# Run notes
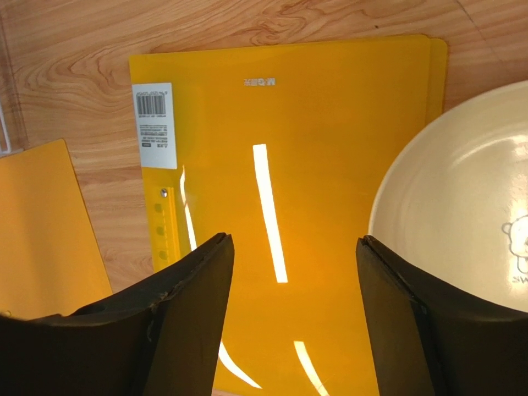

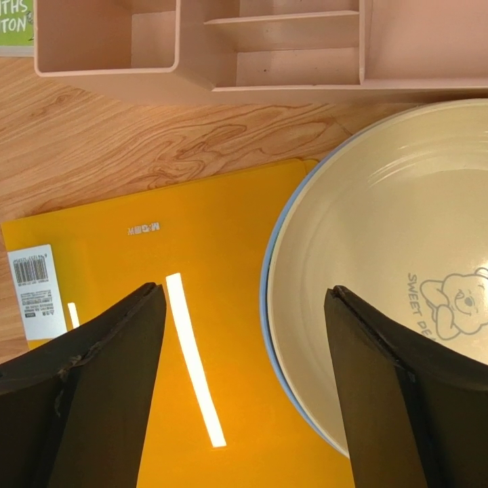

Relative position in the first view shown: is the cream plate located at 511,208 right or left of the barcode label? right
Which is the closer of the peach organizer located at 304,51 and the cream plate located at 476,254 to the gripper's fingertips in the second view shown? cream plate
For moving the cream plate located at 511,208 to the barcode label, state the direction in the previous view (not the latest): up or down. up
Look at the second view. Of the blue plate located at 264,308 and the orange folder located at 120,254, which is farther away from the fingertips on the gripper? orange folder
